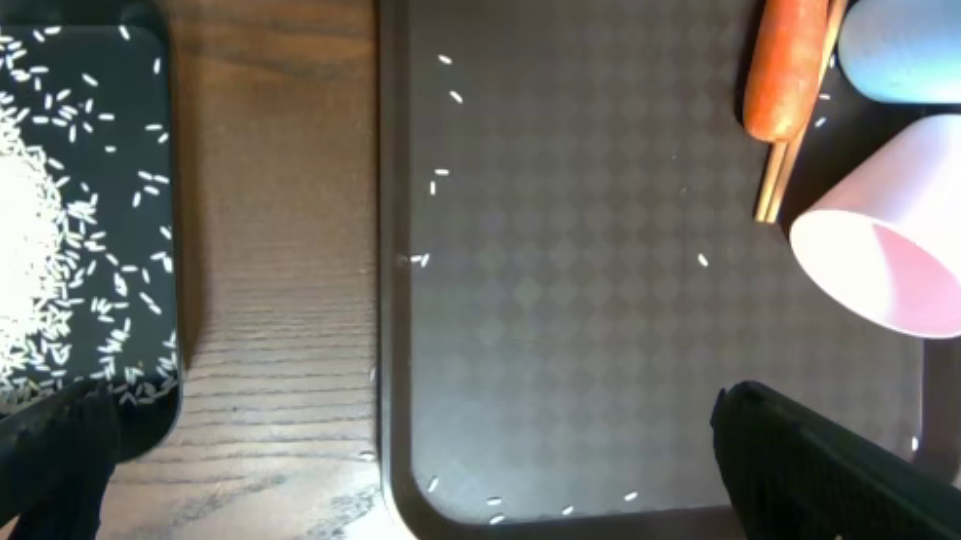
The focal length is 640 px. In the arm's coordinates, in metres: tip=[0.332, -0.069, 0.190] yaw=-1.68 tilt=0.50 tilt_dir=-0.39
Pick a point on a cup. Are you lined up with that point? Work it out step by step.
Cup: at (887, 221)
Where the gripper would land: (353, 275)
Offset right in the image ≈ 0.212 m
Offset up in the image ≈ 0.027 m
Image right, in the arm's axes = (cos(yaw), sin(yaw)) = (cos(-1.68), sin(-1.68)) = (-0.109, -0.994)
Image up, in the arm's axes = (-sin(yaw), cos(yaw)) = (0.994, -0.109)
Move = offset right * image right + offset up * image up = 0.212 * (-0.109, -0.994) + 0.027 * (0.994, -0.109) = (0.004, -0.214) m
Target = tip + move = (0.332, -0.069) + (0.004, -0.214) = (0.336, -0.283) m
Distance to move = sqrt(0.004^2 + (-0.214)^2) = 0.214 m
Lined up (within 0.02 m)? 0.214 >= 0.02, so no
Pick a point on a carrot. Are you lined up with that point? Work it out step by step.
Carrot: at (782, 80)
Where the gripper would land: (353, 275)
Offset right in the image ≈ 0.192 m
Offset up in the image ≈ 0.090 m
Image right, in the arm's axes = (cos(yaw), sin(yaw)) = (cos(-1.68), sin(-1.68)) = (-0.109, -0.994)
Image up, in the arm's axes = (-sin(yaw), cos(yaw)) = (0.994, -0.109)
Move = offset right * image right + offset up * image up = 0.192 * (-0.109, -0.994) + 0.090 * (0.994, -0.109) = (0.069, -0.201) m
Target = tip + move = (0.332, -0.069) + (0.069, -0.201) = (0.401, -0.270) m
Distance to move = sqrt(0.069^2 + (-0.201)^2) = 0.213 m
Lined up (within 0.02 m)? 0.213 >= 0.02, so no
